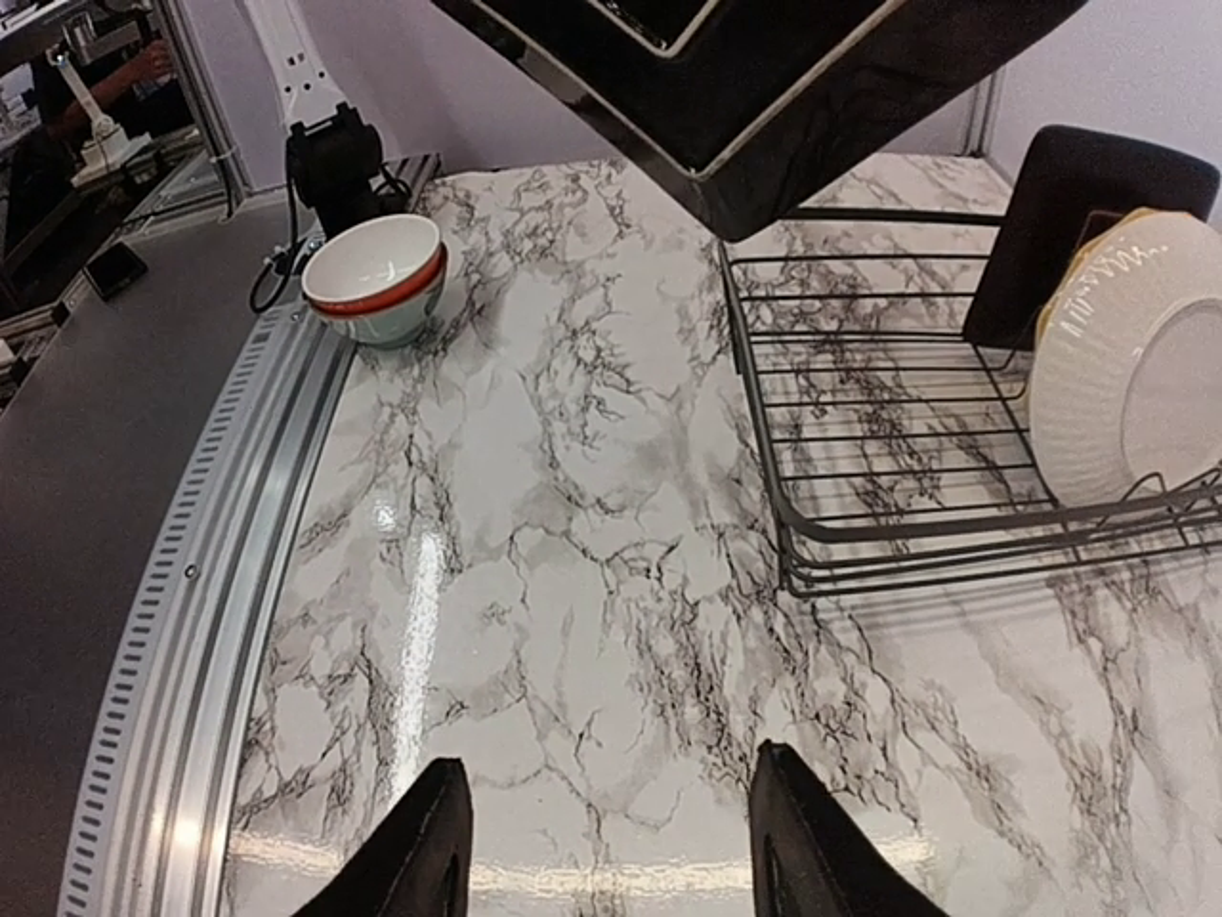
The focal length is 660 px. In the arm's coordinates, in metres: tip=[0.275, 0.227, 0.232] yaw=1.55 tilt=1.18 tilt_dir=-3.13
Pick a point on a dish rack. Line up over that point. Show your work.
Dish rack: at (902, 476)
Where the gripper would land: (637, 880)
Error right in the image ≈ 0.180 m
Error up in the image ≈ 0.224 m
Image right, in the arm's axes = (cos(yaw), sin(yaw)) = (cos(1.55), sin(1.55)) = (0.021, 1.000)
Image up, in the arm's axes = (-sin(yaw), cos(yaw)) = (-1.000, 0.021)
Move = error right × image right + error up × image up = 0.180 × (0.021, 1.000) + 0.224 × (-1.000, 0.021) = (-0.220, 0.185) m
Goal = tip + move = (0.275, 0.227) + (-0.220, 0.185) = (0.055, 0.412) m
Distance to move = √((-0.220)² + 0.185²) = 0.287 m
Lined up to begin with (within 0.02 m)? 0.287 ≥ 0.02, so no
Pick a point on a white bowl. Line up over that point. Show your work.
White bowl: at (1127, 377)
Where the gripper would land: (637, 880)
Error right in the image ≈ 0.275 m
Error up in the image ≈ 0.183 m
Image right, in the arm's axes = (cos(yaw), sin(yaw)) = (cos(1.55), sin(1.55)) = (0.021, 1.000)
Image up, in the arm's axes = (-sin(yaw), cos(yaw)) = (-1.000, 0.021)
Move = error right × image right + error up × image up = 0.275 × (0.021, 1.000) + 0.183 × (-1.000, 0.021) = (-0.177, 0.279) m
Goal = tip + move = (0.275, 0.227) + (-0.177, 0.279) = (0.098, 0.506) m
Distance to move = √((-0.177)² + 0.279²) = 0.330 m
Lined up to begin with (within 0.02 m)? 0.330 ≥ 0.02, so no
